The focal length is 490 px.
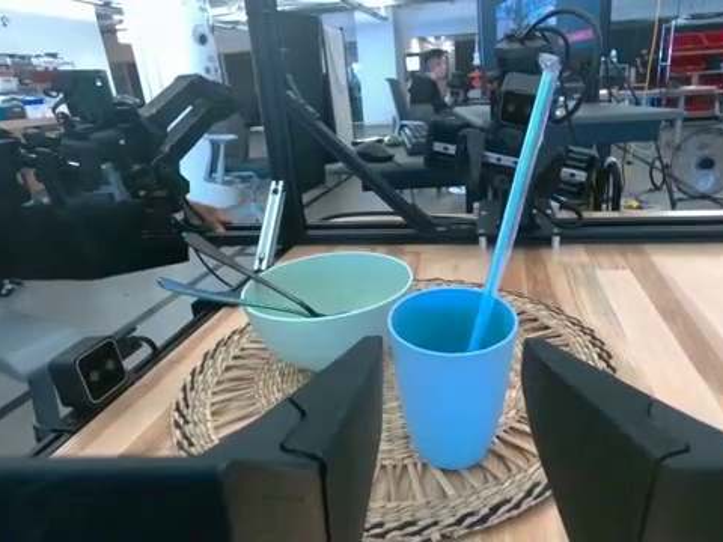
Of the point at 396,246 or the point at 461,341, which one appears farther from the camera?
the point at 396,246

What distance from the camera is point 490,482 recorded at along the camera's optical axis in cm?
30.3

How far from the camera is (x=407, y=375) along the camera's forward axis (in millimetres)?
287

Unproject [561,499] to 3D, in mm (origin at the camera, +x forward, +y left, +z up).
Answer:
(82, -35, -40)

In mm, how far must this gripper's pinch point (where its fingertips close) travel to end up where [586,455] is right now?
39

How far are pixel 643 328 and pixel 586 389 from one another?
458 millimetres

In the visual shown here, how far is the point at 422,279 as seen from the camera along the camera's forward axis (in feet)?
2.023

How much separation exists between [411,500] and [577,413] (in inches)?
10.00

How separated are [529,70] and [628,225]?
350 millimetres

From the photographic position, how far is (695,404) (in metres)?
0.348

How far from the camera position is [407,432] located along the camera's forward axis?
35.6 cm

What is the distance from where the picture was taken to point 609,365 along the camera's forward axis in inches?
15.67

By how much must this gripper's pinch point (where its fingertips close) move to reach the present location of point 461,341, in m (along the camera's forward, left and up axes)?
(0.218, -0.047, -0.028)

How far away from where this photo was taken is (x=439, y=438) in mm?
301

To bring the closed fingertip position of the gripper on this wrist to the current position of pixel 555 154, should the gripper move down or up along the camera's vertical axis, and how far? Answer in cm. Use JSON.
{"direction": "up", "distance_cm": 14.5}

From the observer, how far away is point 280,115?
0.756 meters

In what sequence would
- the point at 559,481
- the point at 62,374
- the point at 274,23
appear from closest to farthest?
the point at 559,481 < the point at 62,374 < the point at 274,23

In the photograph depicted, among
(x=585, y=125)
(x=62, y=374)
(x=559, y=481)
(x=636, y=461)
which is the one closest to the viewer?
(x=636, y=461)

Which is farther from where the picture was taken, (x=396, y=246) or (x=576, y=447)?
(x=396, y=246)

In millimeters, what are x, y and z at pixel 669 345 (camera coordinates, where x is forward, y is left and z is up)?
(429, -288, -70)

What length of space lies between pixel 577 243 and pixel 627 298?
0.204m

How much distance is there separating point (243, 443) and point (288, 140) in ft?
2.444

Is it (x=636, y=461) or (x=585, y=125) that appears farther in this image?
(x=585, y=125)

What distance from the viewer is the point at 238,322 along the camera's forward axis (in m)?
0.550

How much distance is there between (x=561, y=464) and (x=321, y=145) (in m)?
0.729

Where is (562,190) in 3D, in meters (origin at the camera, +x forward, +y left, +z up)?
(0.544, -0.232, 0.093)

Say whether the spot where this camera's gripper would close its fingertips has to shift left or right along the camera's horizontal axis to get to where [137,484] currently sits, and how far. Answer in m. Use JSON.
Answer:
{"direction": "left", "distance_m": 0.037}
